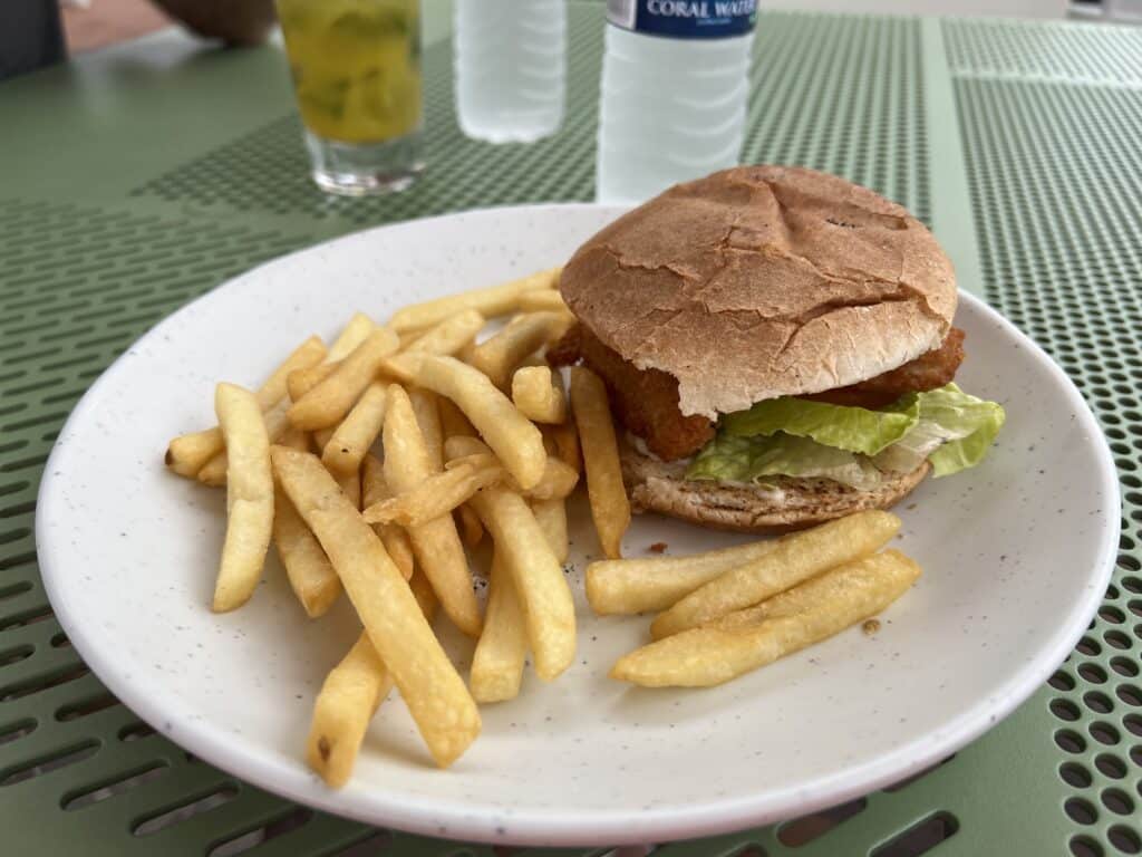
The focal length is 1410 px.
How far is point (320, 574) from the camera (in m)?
0.35
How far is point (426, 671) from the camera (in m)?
0.31
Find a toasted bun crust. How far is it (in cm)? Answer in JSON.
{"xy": [762, 287], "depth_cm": 38.2}
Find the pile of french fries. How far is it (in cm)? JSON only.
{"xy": [496, 491], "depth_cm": 36.6}
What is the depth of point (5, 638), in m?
0.35
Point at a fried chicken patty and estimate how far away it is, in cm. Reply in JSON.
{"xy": [695, 431], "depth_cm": 39.1}
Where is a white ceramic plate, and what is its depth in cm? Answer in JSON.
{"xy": [564, 725], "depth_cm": 33.2}
